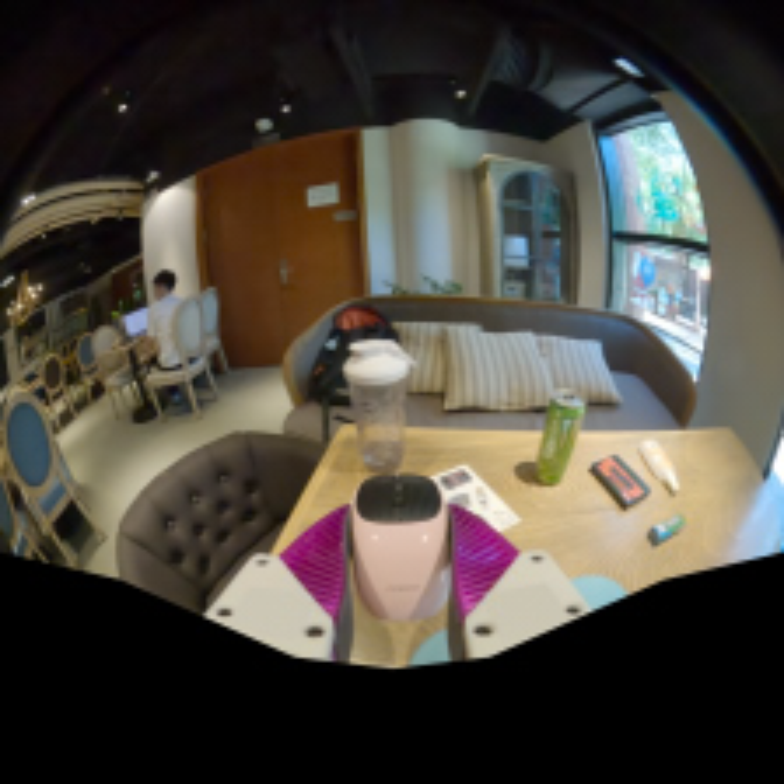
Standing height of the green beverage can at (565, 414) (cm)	15
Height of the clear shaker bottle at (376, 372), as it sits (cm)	21
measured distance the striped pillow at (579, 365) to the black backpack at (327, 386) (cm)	107
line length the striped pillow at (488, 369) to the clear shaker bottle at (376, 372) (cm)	87
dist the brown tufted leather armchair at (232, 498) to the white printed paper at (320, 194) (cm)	297
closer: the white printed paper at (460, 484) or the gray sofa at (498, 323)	white printed paper
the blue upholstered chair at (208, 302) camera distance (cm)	263
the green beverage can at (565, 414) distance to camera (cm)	39
